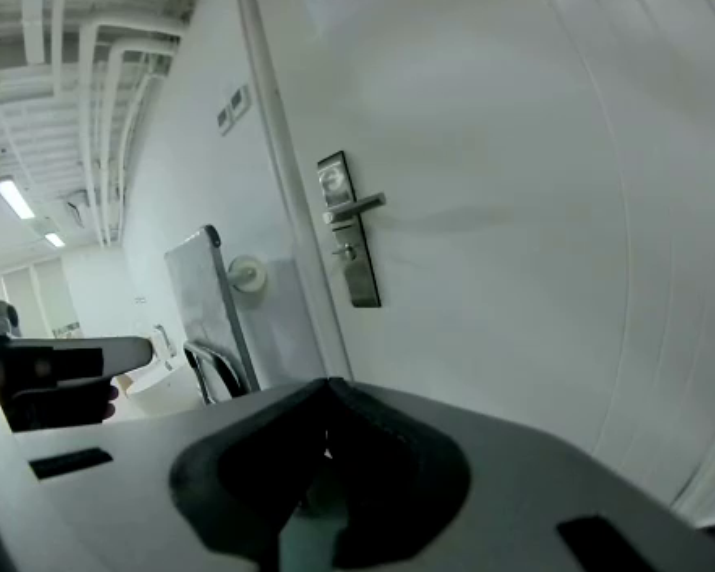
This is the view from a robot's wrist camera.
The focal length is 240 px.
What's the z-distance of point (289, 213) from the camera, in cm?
58.6 cm
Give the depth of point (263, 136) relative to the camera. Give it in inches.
22.0 in
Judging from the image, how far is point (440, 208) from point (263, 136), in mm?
509 mm
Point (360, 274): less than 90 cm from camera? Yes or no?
Yes
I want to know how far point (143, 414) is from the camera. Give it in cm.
155.3 cm
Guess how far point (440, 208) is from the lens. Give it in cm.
38.2 cm
